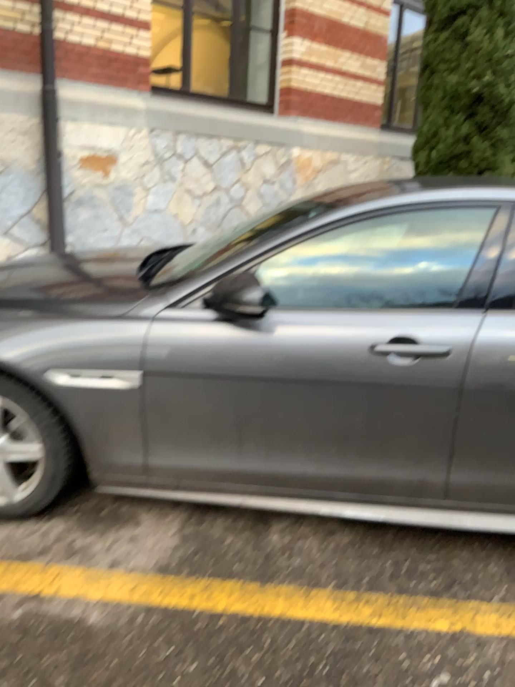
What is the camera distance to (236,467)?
2.13 meters

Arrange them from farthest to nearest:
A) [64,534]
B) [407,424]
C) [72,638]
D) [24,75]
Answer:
[24,75] > [64,534] > [407,424] > [72,638]

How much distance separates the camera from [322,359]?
1974mm

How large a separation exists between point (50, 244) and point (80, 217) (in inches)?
14.7

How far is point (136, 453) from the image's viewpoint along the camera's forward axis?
7.09 feet

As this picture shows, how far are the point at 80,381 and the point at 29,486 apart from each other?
1.64 feet

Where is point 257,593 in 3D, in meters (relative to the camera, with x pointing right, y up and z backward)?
(0.00, -0.89, -1.98)

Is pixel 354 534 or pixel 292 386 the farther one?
pixel 354 534

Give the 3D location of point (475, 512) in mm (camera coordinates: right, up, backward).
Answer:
(791, -640, -2086)

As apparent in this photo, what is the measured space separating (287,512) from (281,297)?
931 millimetres

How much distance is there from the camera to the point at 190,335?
6.68ft

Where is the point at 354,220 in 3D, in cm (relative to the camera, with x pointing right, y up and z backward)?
(35, 42, -209)

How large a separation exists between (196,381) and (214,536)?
68cm

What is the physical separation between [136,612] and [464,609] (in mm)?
1102

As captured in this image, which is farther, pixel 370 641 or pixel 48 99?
pixel 48 99

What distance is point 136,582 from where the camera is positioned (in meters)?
2.00

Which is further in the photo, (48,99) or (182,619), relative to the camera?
(48,99)

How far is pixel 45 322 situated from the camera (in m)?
2.15

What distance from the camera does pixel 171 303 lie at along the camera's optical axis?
6.83 ft

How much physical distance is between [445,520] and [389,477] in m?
0.27

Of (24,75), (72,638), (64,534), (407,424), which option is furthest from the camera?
(24,75)

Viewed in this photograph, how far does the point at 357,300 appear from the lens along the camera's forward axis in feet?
6.56

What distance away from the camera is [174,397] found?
206 centimetres
